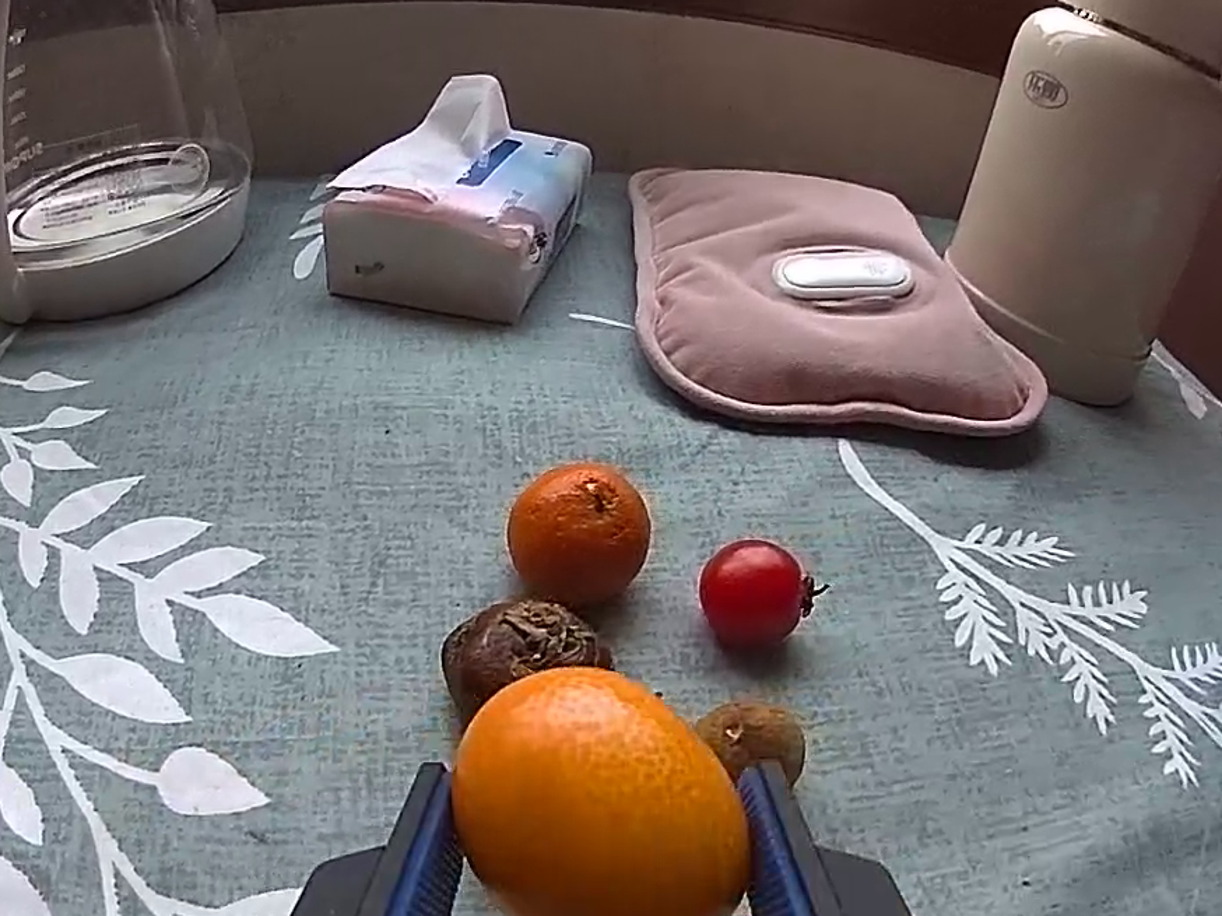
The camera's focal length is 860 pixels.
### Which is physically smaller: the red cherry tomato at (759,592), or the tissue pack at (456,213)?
The red cherry tomato.

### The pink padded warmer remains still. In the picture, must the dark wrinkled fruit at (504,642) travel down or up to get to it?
Up.

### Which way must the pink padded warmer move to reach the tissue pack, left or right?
Left.

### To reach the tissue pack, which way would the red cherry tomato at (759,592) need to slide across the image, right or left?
Left.

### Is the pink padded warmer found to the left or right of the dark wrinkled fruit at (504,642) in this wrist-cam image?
Right.

